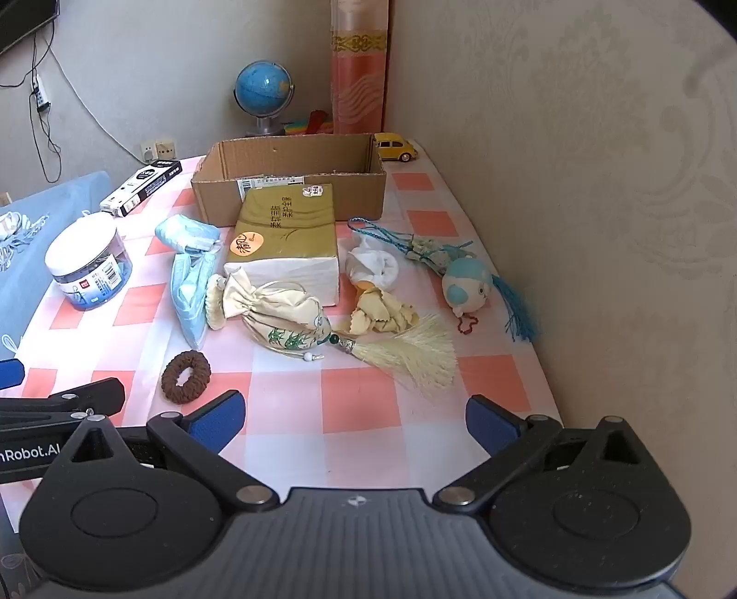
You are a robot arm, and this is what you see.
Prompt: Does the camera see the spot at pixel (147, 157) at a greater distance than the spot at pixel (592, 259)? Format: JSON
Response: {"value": true}

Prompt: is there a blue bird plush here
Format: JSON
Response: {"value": true}

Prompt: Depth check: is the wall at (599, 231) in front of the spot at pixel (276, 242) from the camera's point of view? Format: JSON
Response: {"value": true}

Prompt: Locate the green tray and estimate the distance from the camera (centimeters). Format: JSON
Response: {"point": null, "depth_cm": null}

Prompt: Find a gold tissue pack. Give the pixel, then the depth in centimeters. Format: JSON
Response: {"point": [288, 234], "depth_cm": 28.5}

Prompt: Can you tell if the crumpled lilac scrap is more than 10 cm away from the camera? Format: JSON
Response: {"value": null}

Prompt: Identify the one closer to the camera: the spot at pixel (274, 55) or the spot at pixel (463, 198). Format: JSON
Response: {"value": "spot at pixel (463, 198)"}

